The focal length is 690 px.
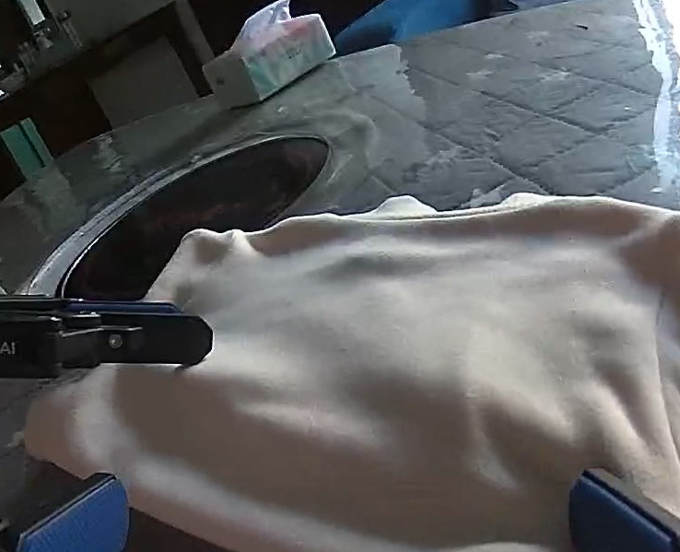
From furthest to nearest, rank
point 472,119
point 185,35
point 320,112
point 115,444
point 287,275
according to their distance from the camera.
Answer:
point 185,35 > point 320,112 > point 472,119 > point 287,275 > point 115,444

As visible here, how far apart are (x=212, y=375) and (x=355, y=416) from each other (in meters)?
0.068

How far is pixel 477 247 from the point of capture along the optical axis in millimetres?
243

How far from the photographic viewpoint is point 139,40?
8.161 feet

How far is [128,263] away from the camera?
473 millimetres

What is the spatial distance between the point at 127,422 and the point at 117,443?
0.010 m

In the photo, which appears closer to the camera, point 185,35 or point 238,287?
point 238,287

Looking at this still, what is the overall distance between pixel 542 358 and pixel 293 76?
23.30 inches

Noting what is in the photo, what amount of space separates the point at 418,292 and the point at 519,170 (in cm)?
14.0

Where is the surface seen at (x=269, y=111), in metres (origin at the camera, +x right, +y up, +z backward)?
(-0.068, 0.159, -0.654)

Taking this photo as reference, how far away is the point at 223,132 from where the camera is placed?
0.667 m

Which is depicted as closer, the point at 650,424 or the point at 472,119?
the point at 650,424

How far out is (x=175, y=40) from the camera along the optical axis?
8.552 ft

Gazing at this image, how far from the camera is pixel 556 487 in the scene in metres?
0.152

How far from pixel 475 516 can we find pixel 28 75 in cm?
291.3

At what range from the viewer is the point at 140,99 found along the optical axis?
2817mm

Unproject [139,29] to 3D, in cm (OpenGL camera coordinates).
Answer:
(-77.0, 95.9, -246.6)

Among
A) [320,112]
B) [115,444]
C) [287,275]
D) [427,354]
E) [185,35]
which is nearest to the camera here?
[427,354]

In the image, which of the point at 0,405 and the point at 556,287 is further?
the point at 0,405

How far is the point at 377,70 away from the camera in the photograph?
62.2 centimetres

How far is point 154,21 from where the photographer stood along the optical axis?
8.262ft

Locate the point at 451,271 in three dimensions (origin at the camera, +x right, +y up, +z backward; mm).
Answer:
(38, 2, -234)
